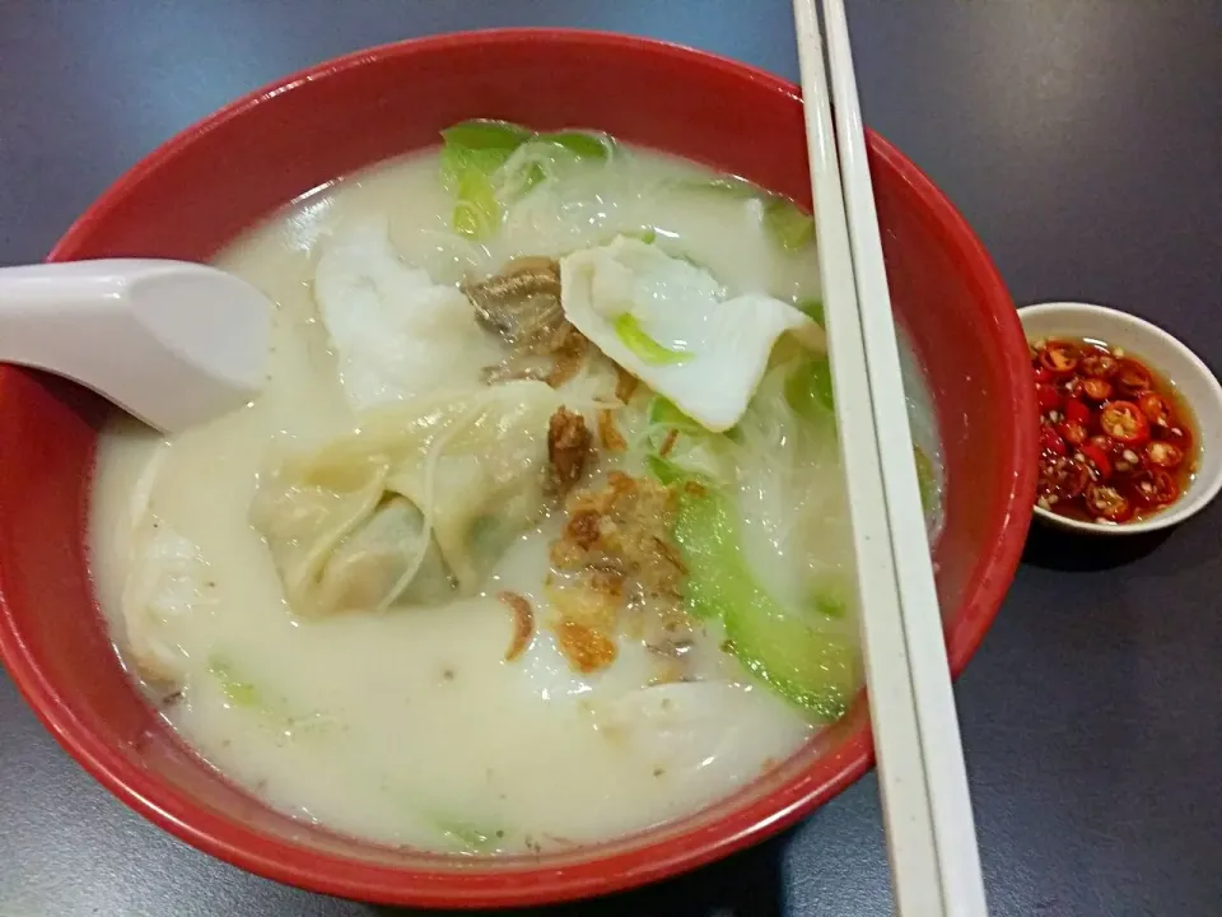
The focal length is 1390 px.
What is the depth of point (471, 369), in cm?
26.9
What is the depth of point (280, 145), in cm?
28.2
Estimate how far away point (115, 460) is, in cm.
26.6
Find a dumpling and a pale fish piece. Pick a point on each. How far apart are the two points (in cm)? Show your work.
Dumpling: at (409, 501), depth ≈ 24.8 cm
Pale fish piece: at (677, 325), depth ≈ 26.4 cm
Offset across the image ≈ 5.9 cm
Depth offset = 26.4 - 24.8 = 1.6 cm
Distance = √(offset across the image² + depth offset²) = √(5.9² + 1.6²) = 6.1 cm
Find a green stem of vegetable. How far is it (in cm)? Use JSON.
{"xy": [752, 609], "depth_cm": 23.8}
